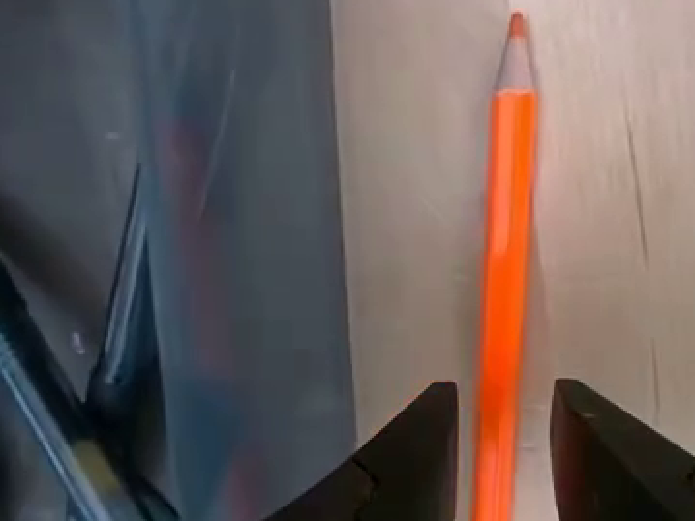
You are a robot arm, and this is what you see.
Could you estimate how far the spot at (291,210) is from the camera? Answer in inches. It's about 5.1in away.
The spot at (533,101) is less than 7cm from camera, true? No
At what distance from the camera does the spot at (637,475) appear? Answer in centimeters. 6.3cm, roughly.
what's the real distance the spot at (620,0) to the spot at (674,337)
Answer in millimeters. About 56mm, straight-line.
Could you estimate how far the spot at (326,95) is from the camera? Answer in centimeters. It's roughly 12.2cm from the lens.
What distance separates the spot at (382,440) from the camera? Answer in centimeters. Its depth is about 7.8cm.
